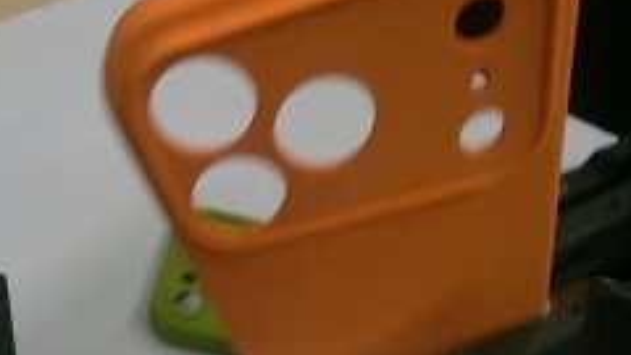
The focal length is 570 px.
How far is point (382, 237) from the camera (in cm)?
11.6
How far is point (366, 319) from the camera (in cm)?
13.0
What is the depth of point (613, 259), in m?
0.169
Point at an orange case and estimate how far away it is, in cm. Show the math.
Pixel: (369, 180)
Endpoints: (161, 199), (556, 199)
Size in the image = 556 - 161 = 395 px
Physical size: about 7.8 cm
Depth = focal length * physical size / size in the image = 570 * 7.8 / 395 = 11.3 cm
